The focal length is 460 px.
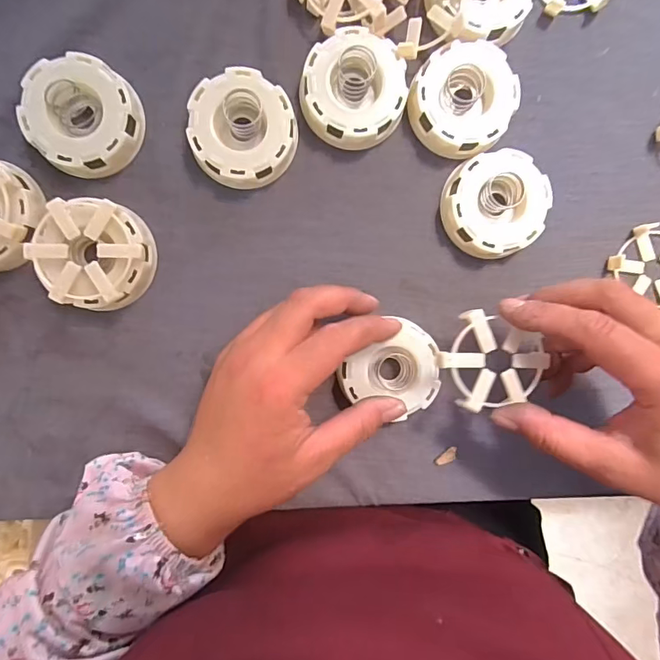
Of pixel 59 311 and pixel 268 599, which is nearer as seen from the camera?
pixel 268 599

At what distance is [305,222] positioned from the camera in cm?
30.2

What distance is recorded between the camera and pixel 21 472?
29.7cm

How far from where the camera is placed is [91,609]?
0.24 m

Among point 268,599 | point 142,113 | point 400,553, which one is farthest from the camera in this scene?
point 142,113

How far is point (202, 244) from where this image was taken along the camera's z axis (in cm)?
30.0

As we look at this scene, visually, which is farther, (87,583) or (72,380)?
(72,380)

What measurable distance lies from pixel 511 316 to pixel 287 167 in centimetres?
16.5

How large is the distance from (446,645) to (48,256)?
28.5 cm

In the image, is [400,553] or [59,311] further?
[59,311]

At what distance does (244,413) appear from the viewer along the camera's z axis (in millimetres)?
238

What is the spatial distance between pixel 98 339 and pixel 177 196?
0.10 meters

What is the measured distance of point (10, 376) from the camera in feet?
0.97

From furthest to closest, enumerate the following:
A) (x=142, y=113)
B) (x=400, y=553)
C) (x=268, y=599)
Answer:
1. (x=142, y=113)
2. (x=400, y=553)
3. (x=268, y=599)

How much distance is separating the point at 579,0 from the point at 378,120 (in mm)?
160

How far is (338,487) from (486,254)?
0.18 meters

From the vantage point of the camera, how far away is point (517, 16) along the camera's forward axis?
0.938 feet

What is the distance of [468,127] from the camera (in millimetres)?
289

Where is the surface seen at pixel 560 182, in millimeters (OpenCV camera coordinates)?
(155, -99, 311)

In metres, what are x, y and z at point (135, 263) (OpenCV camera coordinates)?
(-0.115, -0.039, 0.273)

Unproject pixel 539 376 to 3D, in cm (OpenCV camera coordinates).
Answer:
(12.3, 2.7, 27.0)

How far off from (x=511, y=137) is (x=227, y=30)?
193mm

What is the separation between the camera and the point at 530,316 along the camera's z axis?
24.4cm
